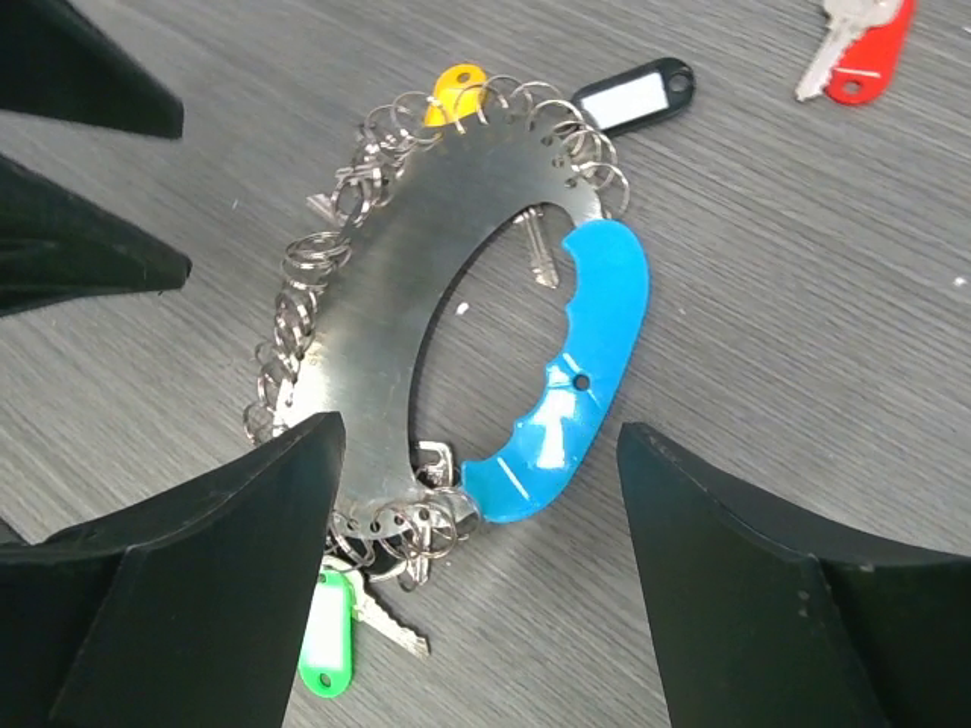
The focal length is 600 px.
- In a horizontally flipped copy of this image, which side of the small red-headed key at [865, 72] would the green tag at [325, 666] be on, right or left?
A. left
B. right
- B
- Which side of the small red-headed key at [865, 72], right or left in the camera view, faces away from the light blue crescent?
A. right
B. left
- A
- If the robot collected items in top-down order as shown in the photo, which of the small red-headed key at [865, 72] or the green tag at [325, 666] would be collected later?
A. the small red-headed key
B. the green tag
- B
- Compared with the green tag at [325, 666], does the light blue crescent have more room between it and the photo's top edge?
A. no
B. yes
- A
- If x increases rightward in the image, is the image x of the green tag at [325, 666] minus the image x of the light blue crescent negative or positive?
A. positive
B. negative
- B
